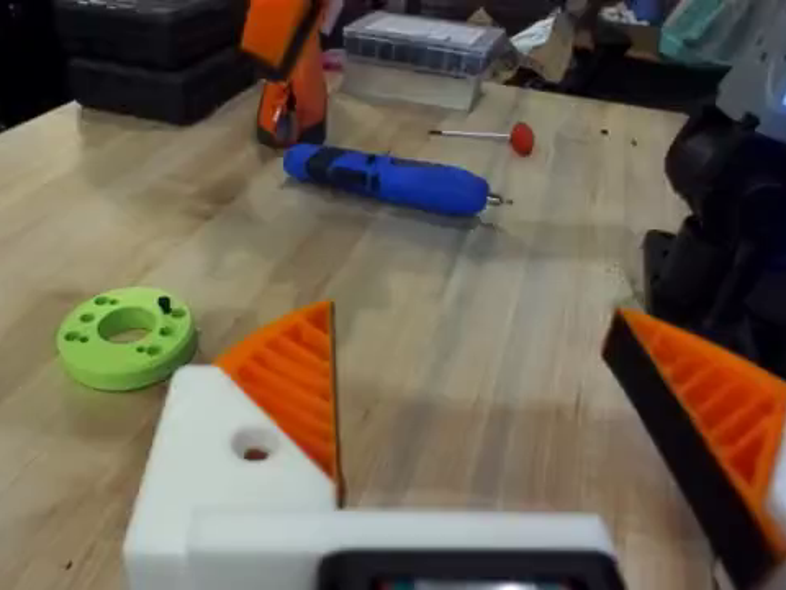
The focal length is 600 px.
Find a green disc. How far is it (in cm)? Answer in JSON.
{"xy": [126, 336], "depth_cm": 42.0}
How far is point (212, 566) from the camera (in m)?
0.102
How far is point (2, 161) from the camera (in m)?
0.633
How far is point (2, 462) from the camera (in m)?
0.336
